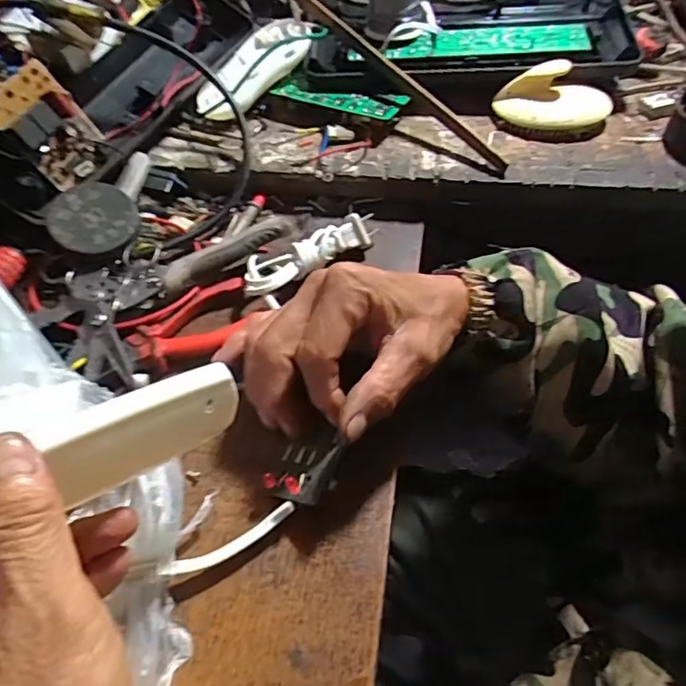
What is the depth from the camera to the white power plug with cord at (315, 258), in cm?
39.6
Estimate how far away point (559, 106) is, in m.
0.424
